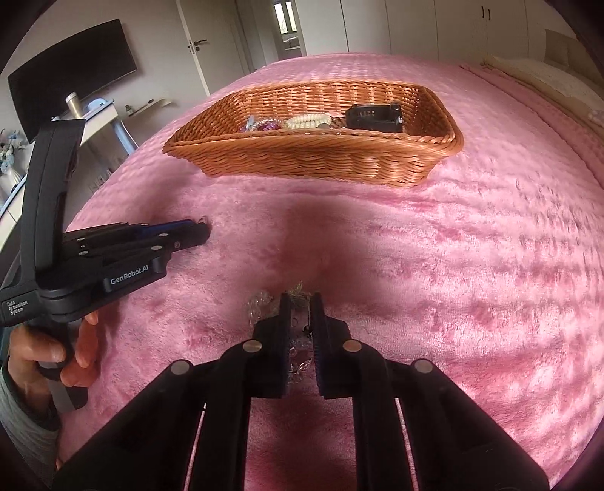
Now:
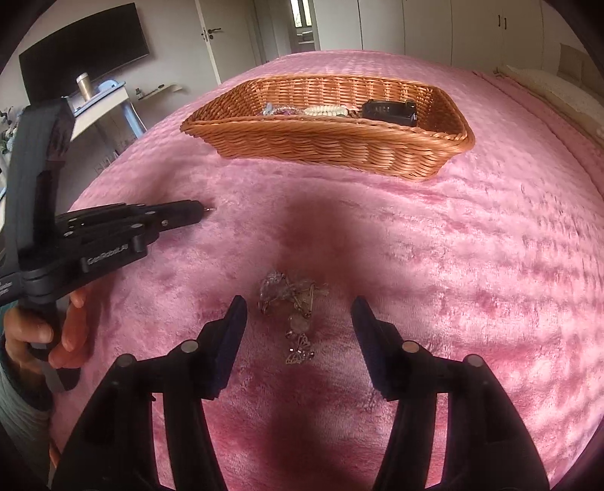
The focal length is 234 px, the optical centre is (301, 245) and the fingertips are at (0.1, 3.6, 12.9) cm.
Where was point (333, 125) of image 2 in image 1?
[312, 138]
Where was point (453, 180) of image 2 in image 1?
[443, 183]
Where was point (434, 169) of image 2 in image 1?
[422, 174]
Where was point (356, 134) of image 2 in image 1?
[337, 146]
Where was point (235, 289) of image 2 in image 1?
[222, 315]
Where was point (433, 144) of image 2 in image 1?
[418, 149]
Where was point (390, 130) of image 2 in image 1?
[372, 139]
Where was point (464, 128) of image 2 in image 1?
[452, 128]
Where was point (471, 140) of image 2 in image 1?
[459, 142]
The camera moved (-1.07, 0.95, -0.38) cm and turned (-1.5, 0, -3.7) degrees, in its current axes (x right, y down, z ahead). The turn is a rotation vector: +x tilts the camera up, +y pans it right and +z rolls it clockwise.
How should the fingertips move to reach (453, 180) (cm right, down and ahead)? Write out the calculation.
In image 1: (443, 183)
Lens distortion: too large to triangulate
Depth ≈ 18.6 cm
Right of the camera ≈ 14.8 cm
Down from the camera ≈ -6.4 cm
From the fingertips = (right, down, depth) - fingertips = (14.8, -6.4, 18.6) - (0.1, 3.6, 12.9) = (14.7, -10.0, 5.7) cm
Between the fingers? no
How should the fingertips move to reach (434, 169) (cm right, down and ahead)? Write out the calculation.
In image 1: (422, 174)
Lens distortion: too large to triangulate
Depth ≈ 17.2 cm
Right of the camera ≈ 11.6 cm
Down from the camera ≈ -6.7 cm
From the fingertips = (right, down, depth) - fingertips = (11.6, -6.7, 17.2) - (0.1, 3.6, 12.9) = (11.5, -10.3, 4.3) cm
Between the fingers? no
